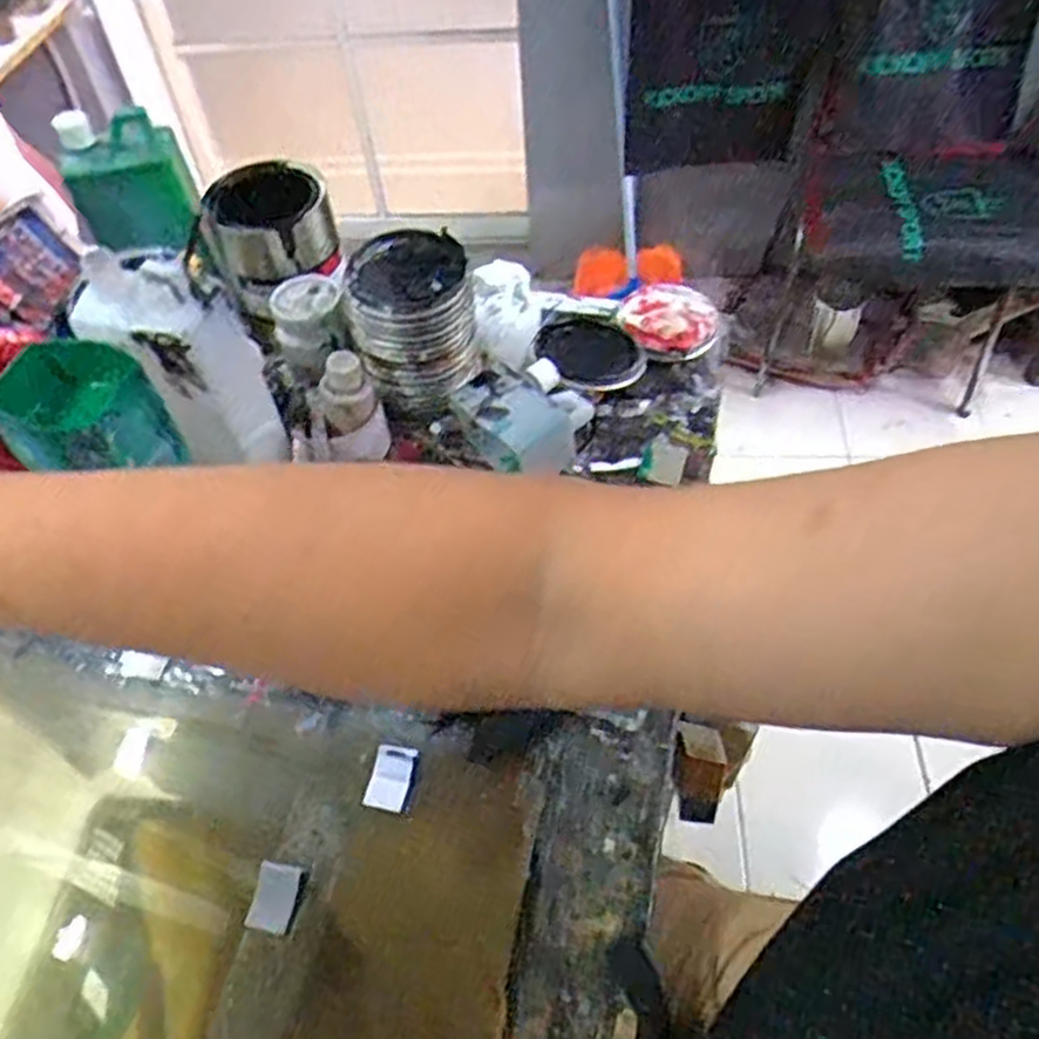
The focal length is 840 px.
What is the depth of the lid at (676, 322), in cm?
83.6
